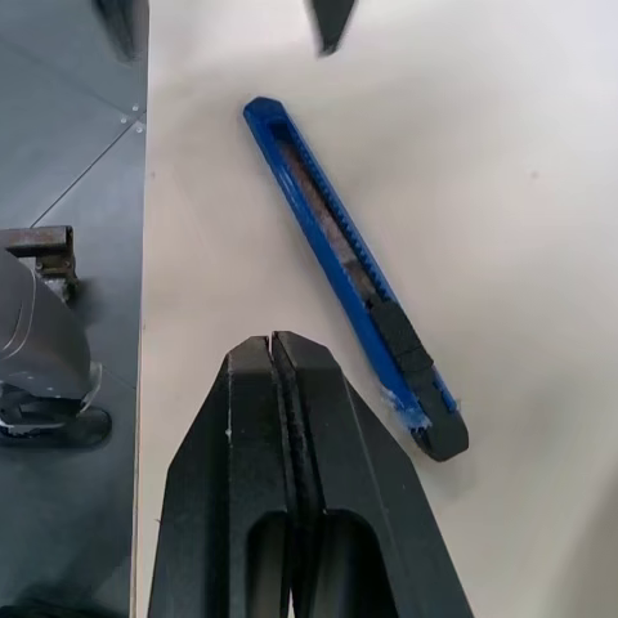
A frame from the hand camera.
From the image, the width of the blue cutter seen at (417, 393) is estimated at 0.014m.
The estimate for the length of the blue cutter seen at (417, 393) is 0.122m.
